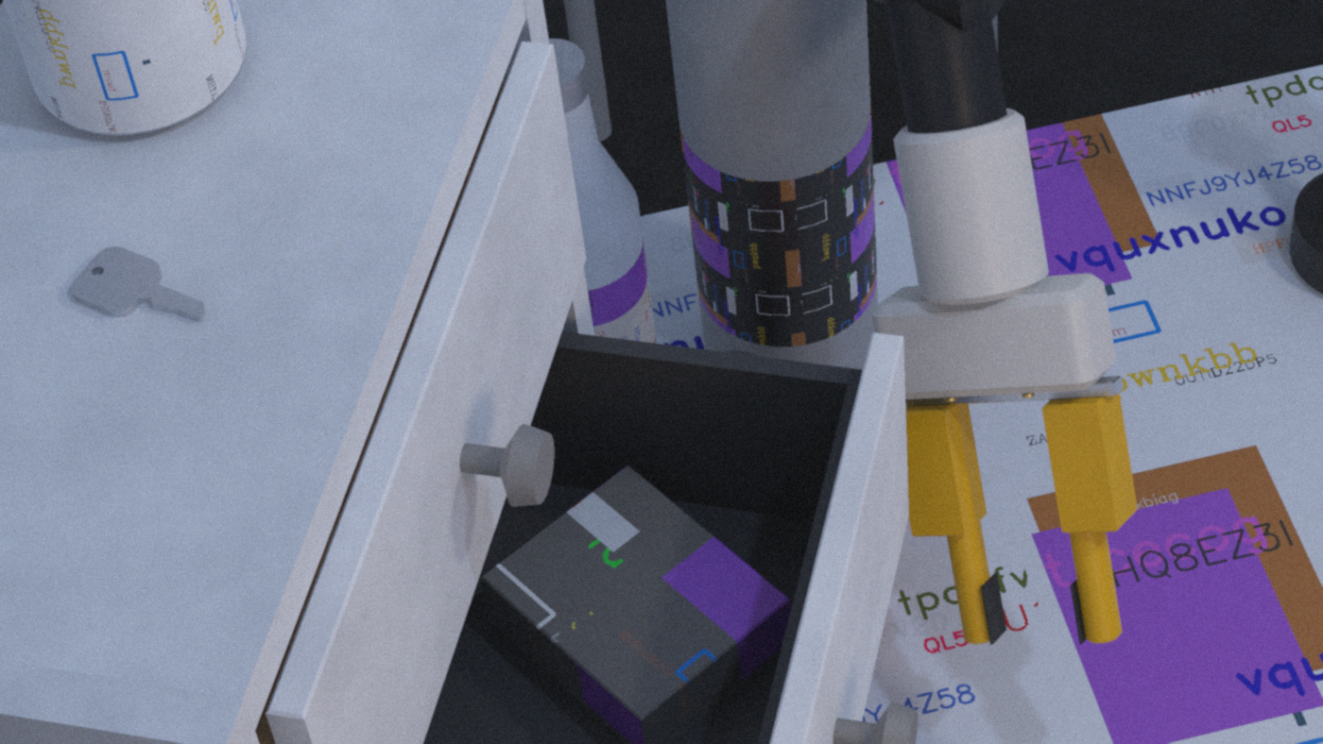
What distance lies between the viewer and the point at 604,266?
1.31 metres

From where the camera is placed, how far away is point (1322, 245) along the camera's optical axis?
4.633 ft

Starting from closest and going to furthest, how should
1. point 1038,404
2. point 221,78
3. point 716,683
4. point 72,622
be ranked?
point 72,622
point 221,78
point 716,683
point 1038,404

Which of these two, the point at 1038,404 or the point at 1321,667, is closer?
the point at 1321,667

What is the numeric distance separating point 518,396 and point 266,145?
0.13m

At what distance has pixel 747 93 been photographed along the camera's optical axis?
4.142ft

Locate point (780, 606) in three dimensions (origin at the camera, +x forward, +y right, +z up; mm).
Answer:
(1116, 46, -90)

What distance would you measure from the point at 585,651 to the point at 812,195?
29.4cm

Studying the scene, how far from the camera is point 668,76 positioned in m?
2.92

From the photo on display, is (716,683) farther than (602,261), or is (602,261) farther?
(602,261)

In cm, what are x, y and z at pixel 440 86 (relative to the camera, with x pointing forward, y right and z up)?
(97.8, -7.4, 9.6)

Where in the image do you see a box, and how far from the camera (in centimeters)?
[638, 611], 111.9 centimeters

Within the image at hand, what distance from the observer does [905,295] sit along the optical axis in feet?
3.90

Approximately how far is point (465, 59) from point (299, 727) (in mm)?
255

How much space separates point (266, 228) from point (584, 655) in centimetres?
24.8

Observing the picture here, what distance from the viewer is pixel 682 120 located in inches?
51.71

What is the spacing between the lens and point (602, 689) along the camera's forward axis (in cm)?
110.2

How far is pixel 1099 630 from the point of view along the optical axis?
3.887ft
